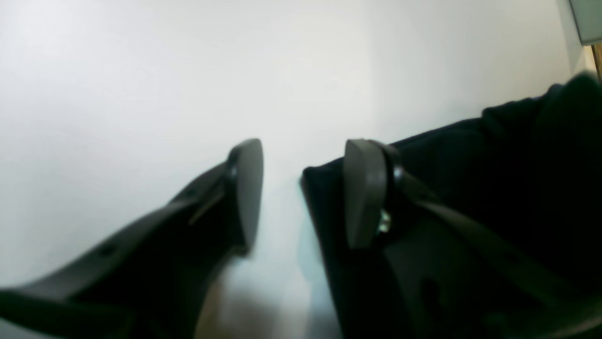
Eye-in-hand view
Operator: Can you tell how far the surface at (365, 236) is from the camera (cm)?
Robot: 9.1 cm
Operator: How far does the surface at (415, 257) lie from the point of view of this shot (cm)?
Robot: 7.9 cm
Operator: The surface at (415, 257) and the surface at (365, 236): distance (cm)?
Robot: 1.8 cm
